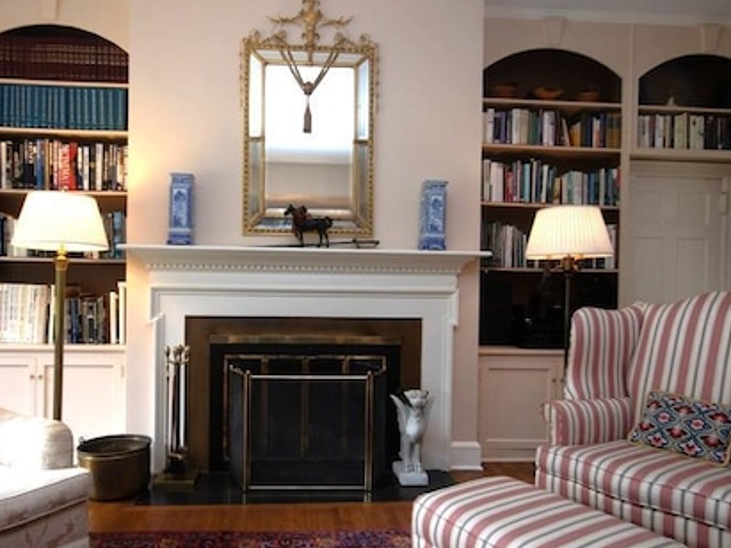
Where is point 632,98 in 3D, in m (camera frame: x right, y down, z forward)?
(1.65, -1.09, 3.66)

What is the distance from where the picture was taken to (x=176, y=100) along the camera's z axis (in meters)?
2.96

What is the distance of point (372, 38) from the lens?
3.13 metres

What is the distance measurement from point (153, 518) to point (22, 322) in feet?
4.80

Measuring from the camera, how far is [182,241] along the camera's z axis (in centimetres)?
285

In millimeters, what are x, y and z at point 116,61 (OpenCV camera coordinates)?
(-1488, -1264, 3214)

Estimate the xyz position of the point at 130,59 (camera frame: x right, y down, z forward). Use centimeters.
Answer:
(-127, -115, 292)

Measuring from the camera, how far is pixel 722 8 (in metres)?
3.59

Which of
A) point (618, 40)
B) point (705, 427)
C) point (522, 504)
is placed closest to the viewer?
point (522, 504)

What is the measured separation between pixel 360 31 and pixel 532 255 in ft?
5.08

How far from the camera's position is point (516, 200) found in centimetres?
355

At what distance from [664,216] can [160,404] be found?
3431 millimetres

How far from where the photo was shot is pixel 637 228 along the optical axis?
3.89m

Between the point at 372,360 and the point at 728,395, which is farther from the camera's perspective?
the point at 372,360

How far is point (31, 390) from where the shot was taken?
2979mm

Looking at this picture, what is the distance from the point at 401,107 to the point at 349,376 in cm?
151

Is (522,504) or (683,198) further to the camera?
(683,198)

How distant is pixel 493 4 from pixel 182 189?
7.19 feet

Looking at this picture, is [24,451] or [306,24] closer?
[24,451]

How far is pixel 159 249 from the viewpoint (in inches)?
108

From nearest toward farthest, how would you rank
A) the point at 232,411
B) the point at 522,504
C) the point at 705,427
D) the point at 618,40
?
the point at 522,504 → the point at 705,427 → the point at 232,411 → the point at 618,40

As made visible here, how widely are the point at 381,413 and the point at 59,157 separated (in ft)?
7.72

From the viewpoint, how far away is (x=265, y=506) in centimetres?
260
